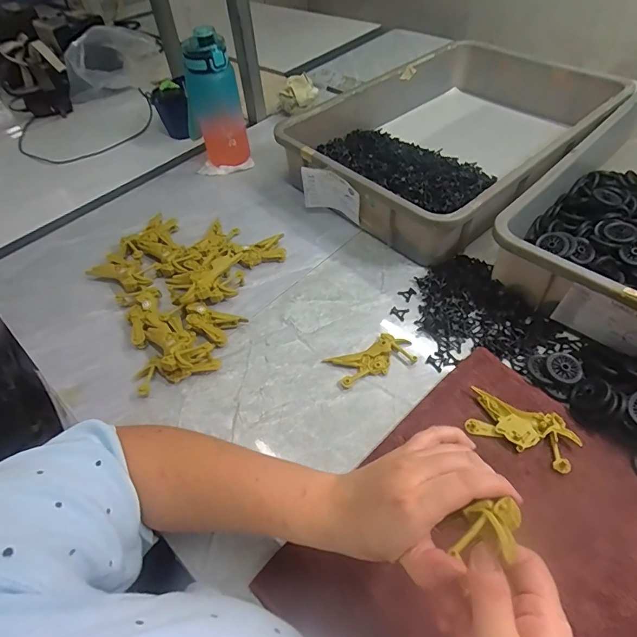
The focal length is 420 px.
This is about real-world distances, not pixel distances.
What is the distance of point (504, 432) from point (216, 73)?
67.9 cm

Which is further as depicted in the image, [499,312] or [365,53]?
[365,53]

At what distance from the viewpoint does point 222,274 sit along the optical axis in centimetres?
58.8

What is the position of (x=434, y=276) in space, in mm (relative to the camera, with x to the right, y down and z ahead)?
(158, -56, 568)

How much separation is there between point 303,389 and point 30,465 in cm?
26.7

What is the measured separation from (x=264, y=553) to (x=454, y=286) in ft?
1.236

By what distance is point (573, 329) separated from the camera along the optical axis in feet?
1.653

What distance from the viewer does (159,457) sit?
345mm

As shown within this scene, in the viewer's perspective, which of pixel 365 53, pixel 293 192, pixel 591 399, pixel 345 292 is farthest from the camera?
pixel 365 53

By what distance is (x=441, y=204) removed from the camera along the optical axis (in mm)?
640

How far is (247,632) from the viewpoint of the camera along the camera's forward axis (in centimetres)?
26.7

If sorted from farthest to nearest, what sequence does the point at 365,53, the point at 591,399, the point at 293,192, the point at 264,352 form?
1. the point at 365,53
2. the point at 293,192
3. the point at 264,352
4. the point at 591,399

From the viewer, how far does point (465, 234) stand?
57.2cm

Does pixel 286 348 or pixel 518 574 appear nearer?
pixel 518 574

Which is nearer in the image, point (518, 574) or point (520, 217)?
point (518, 574)

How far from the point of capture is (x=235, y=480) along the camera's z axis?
12.83 inches

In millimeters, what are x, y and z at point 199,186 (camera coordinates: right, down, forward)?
(-227, -251, 798)

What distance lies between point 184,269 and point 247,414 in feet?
0.833

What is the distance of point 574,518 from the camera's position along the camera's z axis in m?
0.373

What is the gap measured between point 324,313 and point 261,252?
0.145 meters

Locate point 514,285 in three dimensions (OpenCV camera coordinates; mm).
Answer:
(247, -41, 527)

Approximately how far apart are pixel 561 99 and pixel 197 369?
813 mm

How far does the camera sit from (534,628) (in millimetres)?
221
